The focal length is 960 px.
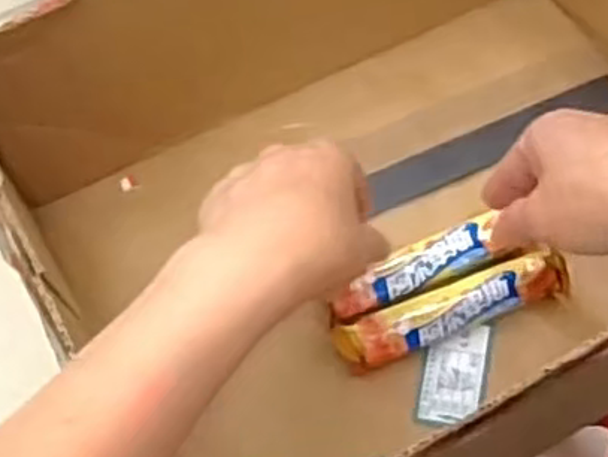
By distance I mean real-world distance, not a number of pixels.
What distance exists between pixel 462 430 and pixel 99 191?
32.0 cm

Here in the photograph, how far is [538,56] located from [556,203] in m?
0.257

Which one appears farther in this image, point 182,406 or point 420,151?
point 420,151

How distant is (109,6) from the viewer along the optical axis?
1.627 feet

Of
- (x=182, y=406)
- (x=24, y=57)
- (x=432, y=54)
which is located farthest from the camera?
(x=432, y=54)

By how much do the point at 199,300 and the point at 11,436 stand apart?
75mm

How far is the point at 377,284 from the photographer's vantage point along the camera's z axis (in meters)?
0.519

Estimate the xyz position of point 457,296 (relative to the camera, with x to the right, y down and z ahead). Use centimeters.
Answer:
(8.2, 3.6, 50.5)

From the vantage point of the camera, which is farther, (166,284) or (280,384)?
(280,384)

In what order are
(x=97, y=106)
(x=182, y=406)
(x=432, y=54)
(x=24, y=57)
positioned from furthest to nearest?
(x=432, y=54)
(x=97, y=106)
(x=24, y=57)
(x=182, y=406)

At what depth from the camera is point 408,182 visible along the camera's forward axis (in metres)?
0.580

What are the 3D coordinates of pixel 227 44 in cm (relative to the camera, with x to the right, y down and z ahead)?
(-4.5, -10.9, 57.3)

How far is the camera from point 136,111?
576 millimetres

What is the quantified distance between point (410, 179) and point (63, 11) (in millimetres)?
221

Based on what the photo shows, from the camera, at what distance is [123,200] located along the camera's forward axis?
0.591 meters

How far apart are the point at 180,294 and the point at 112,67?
23.9 centimetres

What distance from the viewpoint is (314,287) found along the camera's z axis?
1.194 feet

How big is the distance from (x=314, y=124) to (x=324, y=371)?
0.517 feet

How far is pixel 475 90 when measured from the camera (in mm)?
597

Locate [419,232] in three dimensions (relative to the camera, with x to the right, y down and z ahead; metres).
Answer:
(0.065, 0.002, 0.535)

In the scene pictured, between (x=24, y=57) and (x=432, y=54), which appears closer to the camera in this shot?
(x=24, y=57)

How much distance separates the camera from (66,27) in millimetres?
489

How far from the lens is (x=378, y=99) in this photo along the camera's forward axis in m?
0.600
